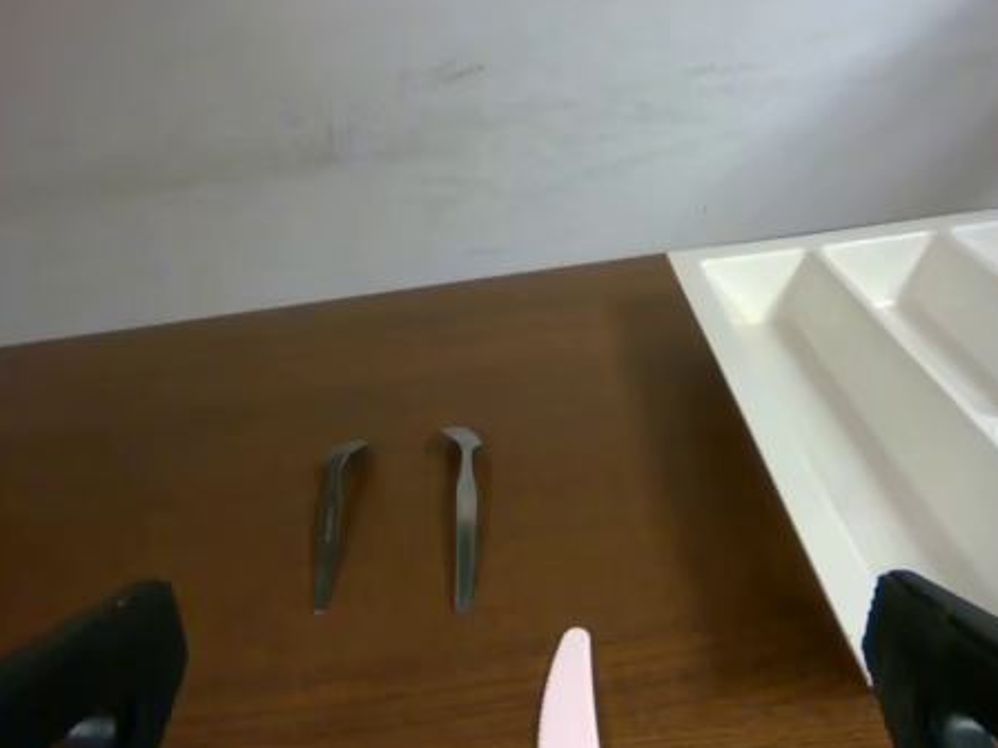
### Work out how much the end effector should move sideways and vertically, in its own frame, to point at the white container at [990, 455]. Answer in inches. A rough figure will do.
Right: 7 in, down: 4 in.

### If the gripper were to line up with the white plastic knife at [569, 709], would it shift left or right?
Right.

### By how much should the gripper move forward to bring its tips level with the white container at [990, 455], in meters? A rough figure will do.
Approximately 0.18 m.

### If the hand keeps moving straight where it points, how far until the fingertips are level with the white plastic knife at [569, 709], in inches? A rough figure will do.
Approximately 4 in.

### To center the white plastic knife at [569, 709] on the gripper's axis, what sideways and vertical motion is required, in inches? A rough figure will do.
Right: 1 in, down: 6 in.

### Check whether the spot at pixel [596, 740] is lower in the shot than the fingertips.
Yes.

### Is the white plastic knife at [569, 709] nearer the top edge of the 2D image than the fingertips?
No.

